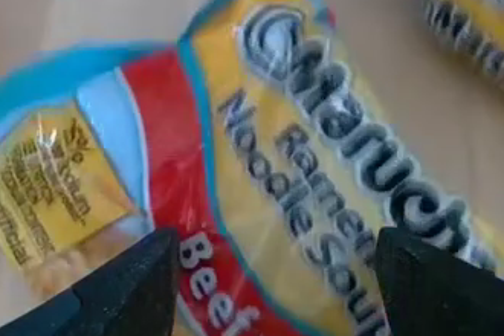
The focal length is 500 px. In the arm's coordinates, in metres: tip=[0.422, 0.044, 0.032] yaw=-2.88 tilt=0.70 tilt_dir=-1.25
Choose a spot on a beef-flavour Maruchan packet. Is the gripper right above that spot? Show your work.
Beef-flavour Maruchan packet: pixel (257, 170)
Going straight down, the gripper lands at: (276, 245)
Offset right in the image ≈ -0.004 m
Offset up in the image ≈ 0.016 m
Image right, in the arm's axes = (cos(yaw), sin(yaw)) = (cos(-2.88), sin(-2.88)) = (-0.966, -0.259)
Image up, in the arm's axes = (-sin(yaw), cos(yaw)) = (0.259, -0.966)
Move = offset right · image right + offset up · image up = -0.004 · (-0.966, -0.259) + 0.016 · (0.259, -0.966) = (0.008, -0.014) m
Target = tip + move = (0.422, 0.044) + (0.008, -0.014) = (0.430, 0.030) m
Length of the move = √(0.008² + (-0.014)²) = 0.016 m
Lined up (within 0.02 m)? 0.016 < 0.02, so yes
